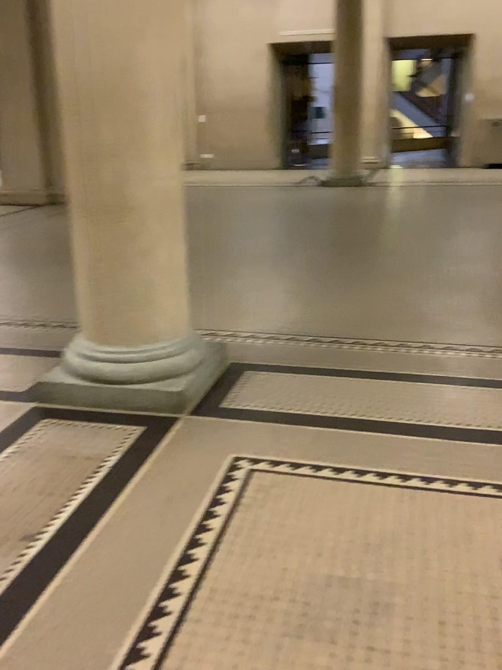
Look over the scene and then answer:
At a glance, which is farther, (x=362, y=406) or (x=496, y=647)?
(x=362, y=406)

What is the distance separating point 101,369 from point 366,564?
1.60 meters

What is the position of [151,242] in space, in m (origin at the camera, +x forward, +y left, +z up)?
(3.16, 0.44, 0.41)

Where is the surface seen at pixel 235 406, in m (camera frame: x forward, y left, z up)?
(3.29, 0.07, -0.33)

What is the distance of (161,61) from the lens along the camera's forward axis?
116 inches

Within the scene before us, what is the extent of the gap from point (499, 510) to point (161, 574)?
1.13 m

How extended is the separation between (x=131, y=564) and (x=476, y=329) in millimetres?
2745

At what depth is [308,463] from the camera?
9.06 feet

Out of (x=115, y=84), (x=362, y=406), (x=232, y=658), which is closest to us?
(x=232, y=658)

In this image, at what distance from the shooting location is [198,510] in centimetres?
245

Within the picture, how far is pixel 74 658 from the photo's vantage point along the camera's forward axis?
5.96 ft

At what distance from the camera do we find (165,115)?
3008 mm

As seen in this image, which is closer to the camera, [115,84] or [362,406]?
[115,84]

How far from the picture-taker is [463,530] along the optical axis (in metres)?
2.31

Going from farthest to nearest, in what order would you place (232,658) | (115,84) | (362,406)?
(362,406) → (115,84) → (232,658)

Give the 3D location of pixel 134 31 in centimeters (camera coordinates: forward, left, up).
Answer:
(285, 48, 124)

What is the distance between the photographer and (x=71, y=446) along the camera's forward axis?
2.92 meters

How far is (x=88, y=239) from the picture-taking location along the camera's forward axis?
3155mm

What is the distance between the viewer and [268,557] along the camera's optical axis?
7.22ft

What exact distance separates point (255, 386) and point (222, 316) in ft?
3.87

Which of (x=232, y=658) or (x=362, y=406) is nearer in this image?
(x=232, y=658)

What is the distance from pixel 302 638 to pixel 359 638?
0.14 metres

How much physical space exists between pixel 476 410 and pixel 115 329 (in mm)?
1646
